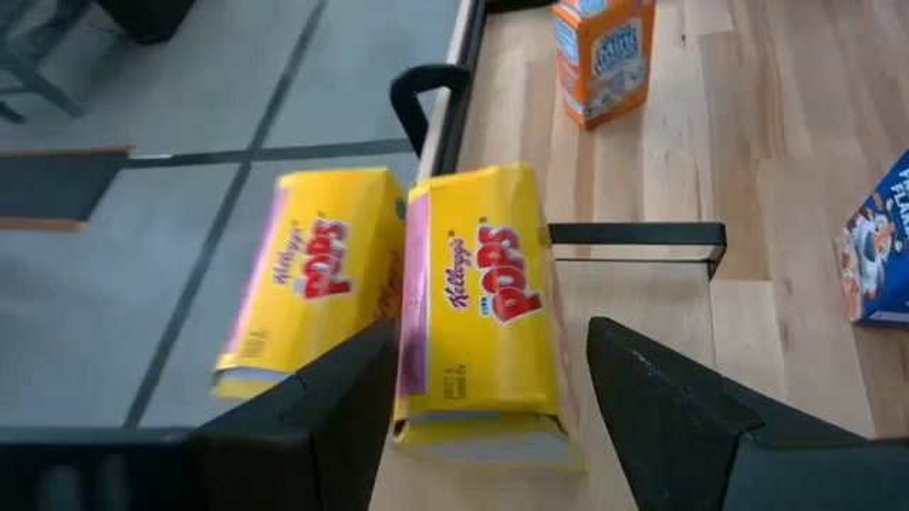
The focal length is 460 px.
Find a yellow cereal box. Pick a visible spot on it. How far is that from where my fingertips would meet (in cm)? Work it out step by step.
Where the fingertips would meet: pixel (500, 340), depth ≈ 11.0 cm
Yellow cereal box: pixel (485, 403), depth ≈ 9.9 cm
Ahead = object depth - fingertip depth = 9.9 - 11.0 = -1.1 cm
Right of the fingertips ≈ -0.4 cm
Down from the fingertips ≈ 1.2 cm
Straight-line distance = sqrt(ahead^2 + right^2 + down^2) = sqrt((-1.1)^2 + (-0.4)^2 + 1.2^2) = 1.7 cm
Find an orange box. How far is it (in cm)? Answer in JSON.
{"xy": [604, 27], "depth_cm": 37.9}
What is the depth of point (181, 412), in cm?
149.2
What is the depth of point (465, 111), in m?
0.528
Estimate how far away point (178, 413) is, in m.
1.492
